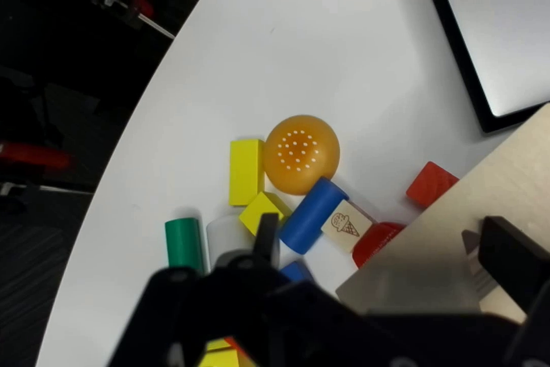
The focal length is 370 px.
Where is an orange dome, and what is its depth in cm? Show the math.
Location: (301, 144)
Opposite edges: (267, 174), (333, 132)
Span in pixels = √((333 - 267)² + (174 - 132)²) = 78 px
Real span ≈ 6.7 cm
Depth = focal length × real span / span in pixels = 370 × 6.7 / 78 = 31.8 cm
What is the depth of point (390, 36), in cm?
31.1
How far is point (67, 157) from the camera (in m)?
0.48
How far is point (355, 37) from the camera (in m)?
0.32
